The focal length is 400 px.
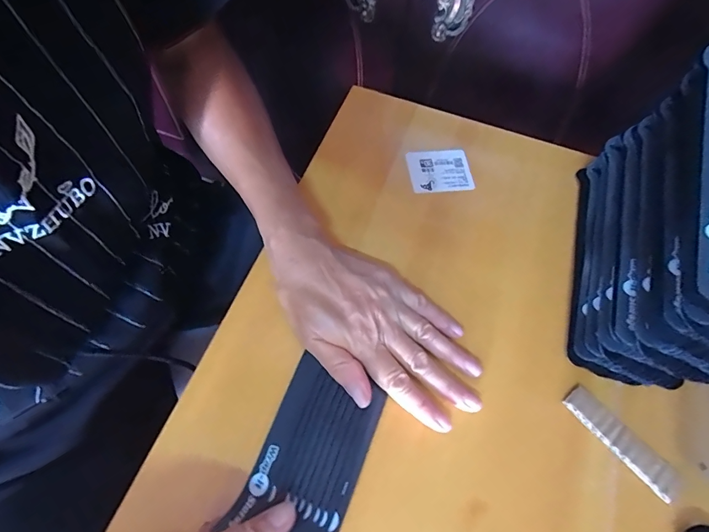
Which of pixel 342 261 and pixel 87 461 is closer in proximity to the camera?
pixel 342 261

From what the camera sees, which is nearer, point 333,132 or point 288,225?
point 288,225

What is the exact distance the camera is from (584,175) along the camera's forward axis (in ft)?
1.283

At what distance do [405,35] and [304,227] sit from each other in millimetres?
344

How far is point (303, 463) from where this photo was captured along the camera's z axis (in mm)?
262

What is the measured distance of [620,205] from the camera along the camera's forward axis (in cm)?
32.5

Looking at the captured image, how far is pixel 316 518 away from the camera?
25.0 cm

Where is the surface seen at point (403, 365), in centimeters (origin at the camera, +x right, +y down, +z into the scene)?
(3.5, 7.1, 28.6)

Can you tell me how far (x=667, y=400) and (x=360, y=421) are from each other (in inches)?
9.13

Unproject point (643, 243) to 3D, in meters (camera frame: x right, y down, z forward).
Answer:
(0.205, -0.016, 0.285)

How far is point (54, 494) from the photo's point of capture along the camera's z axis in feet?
1.128

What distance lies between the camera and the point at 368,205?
37.2 centimetres

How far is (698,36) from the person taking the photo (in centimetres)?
42.1

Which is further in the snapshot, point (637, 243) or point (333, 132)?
point (333, 132)

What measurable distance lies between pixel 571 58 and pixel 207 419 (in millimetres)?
560

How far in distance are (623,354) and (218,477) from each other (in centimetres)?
28.8

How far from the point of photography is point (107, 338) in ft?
1.089

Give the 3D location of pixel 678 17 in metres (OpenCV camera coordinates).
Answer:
(0.348, -0.267, 0.431)

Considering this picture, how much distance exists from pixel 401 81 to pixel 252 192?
0.346m

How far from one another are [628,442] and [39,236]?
0.399 m

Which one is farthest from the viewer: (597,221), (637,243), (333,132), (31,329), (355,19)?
(355,19)

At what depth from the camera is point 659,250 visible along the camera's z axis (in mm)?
269

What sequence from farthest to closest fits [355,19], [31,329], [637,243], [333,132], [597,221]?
1. [355,19]
2. [333,132]
3. [597,221]
4. [637,243]
5. [31,329]
